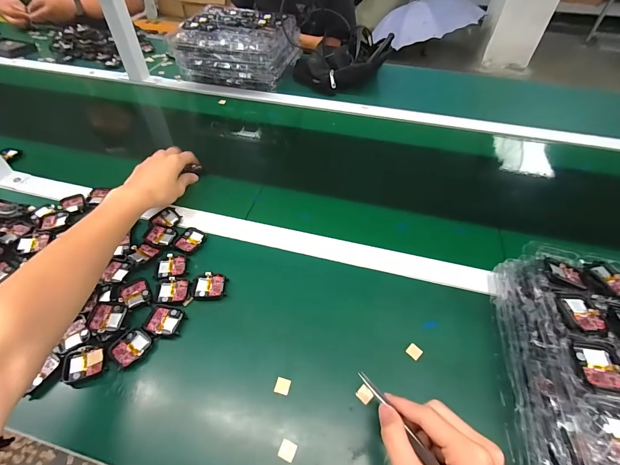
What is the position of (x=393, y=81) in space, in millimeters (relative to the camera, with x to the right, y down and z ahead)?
(586, -1066, 2241)

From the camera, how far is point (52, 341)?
302 millimetres

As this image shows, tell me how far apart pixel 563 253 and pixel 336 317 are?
0.286 meters

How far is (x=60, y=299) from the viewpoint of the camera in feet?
0.979

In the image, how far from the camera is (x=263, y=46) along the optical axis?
0.737 m

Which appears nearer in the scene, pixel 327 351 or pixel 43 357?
pixel 43 357

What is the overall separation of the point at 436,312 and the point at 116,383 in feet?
1.282

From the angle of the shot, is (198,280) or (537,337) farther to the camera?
(198,280)

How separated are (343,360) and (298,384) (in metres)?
0.060

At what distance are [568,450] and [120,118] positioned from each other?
6.405ft

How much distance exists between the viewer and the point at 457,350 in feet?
1.272

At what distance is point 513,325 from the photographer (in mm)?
372

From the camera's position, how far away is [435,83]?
208.9 centimetres

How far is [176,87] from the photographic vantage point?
890mm

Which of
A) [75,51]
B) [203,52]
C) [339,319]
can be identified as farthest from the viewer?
[75,51]

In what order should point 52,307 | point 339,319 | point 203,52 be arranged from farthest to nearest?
point 203,52, point 339,319, point 52,307

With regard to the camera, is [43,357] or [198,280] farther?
[198,280]

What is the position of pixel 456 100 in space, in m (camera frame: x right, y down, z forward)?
(0.962, -0.866, 2.100)

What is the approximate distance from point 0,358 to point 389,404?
13.34 inches

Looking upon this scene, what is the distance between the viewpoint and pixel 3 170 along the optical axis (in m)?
0.565

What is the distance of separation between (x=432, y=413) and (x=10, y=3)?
5.237ft

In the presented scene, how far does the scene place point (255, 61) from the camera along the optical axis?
761mm

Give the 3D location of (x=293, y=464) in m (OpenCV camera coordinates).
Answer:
(-0.016, 0.229, 0.315)
